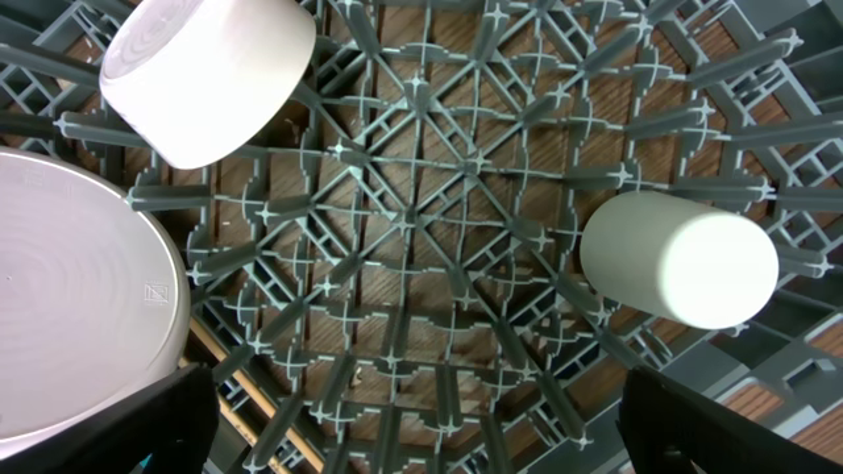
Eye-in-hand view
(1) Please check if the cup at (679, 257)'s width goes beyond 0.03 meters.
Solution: Yes
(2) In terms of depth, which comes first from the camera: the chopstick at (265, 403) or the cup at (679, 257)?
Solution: cup
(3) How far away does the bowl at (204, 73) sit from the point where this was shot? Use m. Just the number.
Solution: 0.19
